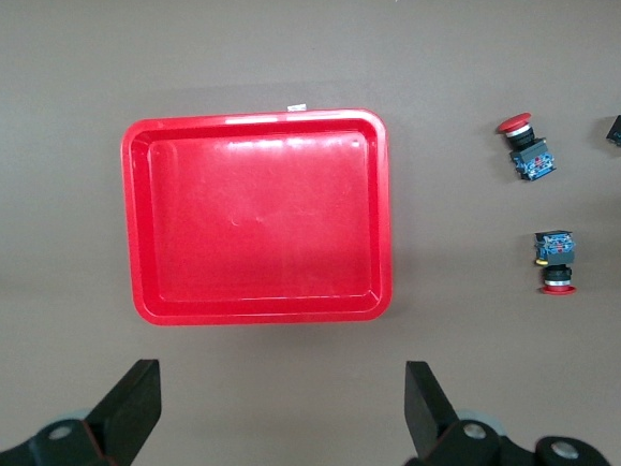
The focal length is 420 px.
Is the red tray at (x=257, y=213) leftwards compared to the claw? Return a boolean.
true

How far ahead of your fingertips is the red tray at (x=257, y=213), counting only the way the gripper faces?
382 millimeters

